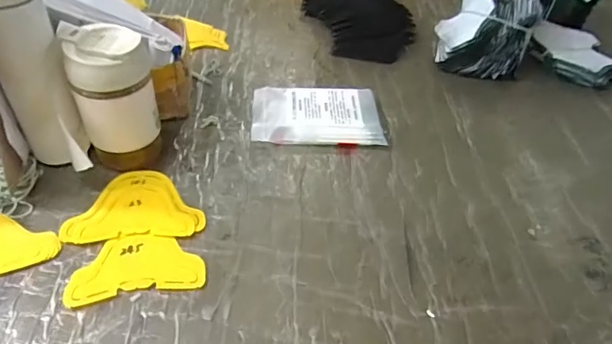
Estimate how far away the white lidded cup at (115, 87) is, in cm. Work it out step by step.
Opposite edges: (99, 22), (129, 169)
Physical span ≈ 16.9 cm
Span in pixels = √((129 - 99)² + (169 - 22)²) = 150 px
Focal length ≈ 460 px
Depth = focal length × physical span / span in pixels = 460 × 16.9 / 150 = 51.8 cm
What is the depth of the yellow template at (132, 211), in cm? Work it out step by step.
Opposite edges: (58, 230), (206, 220)
Physical span ≈ 16.8 cm
Span in pixels = √((206 - 58)² + (230 - 220)²) = 148 px
Depth = focal length × physical span / span in pixels = 460 × 16.8 / 148 = 52.2 cm
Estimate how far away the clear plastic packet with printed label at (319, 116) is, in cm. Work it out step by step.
Opposite edges: (251, 115), (379, 117)
Physical span ≈ 17.6 cm
Span in pixels = √((379 - 251)² + (117 - 115)²) = 128 px
Depth = focal length × physical span / span in pixels = 460 × 17.6 / 128 = 63.3 cm
